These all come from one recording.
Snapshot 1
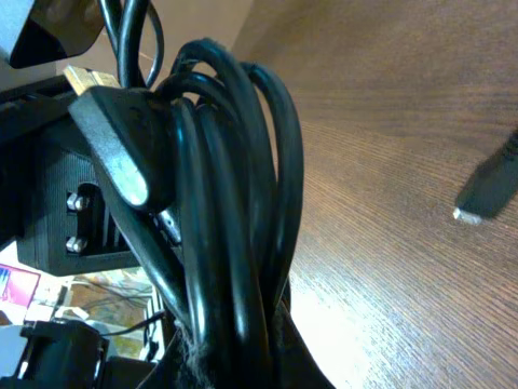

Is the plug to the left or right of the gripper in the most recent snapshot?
right
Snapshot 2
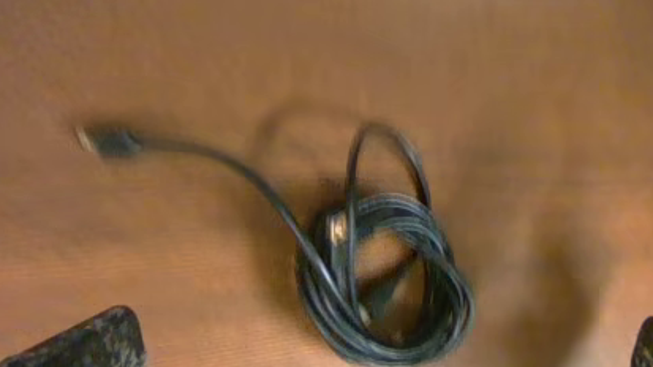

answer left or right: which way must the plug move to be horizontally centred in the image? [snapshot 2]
right
